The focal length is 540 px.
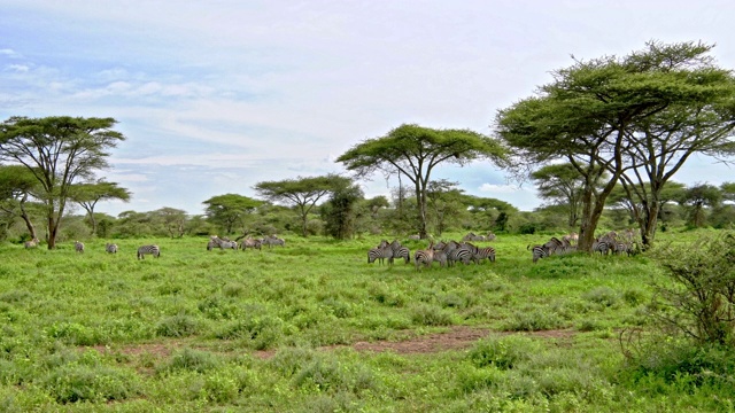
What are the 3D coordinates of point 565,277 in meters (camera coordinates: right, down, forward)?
(5.33, 1.90, 14.42)

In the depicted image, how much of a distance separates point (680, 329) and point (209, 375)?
5.65 metres

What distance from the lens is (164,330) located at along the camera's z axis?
29.4 ft

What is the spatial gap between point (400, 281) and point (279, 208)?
155ft

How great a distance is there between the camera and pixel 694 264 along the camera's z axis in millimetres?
5816

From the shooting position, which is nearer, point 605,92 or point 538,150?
point 605,92

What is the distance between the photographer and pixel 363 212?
3912 centimetres

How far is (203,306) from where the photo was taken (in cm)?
1055

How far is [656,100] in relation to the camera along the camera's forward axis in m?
16.5

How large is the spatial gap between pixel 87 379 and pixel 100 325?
325cm

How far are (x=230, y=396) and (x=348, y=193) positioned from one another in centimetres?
3224

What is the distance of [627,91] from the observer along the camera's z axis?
16.6 m

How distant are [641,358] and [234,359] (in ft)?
16.5

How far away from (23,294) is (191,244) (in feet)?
72.5

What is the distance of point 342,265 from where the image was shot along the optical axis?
20047 mm

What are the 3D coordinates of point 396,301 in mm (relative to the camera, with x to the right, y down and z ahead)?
(623, 2016, 11398)

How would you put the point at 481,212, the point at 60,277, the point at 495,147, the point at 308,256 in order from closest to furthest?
the point at 60,277 → the point at 308,256 → the point at 495,147 → the point at 481,212

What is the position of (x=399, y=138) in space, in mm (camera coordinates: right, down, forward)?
(1768, -3825, 29984)

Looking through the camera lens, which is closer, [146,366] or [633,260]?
[146,366]

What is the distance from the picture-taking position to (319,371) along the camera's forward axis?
622 cm

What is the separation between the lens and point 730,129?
65.1ft

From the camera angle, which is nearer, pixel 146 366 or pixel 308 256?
pixel 146 366

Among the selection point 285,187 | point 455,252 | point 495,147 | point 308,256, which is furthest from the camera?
point 285,187
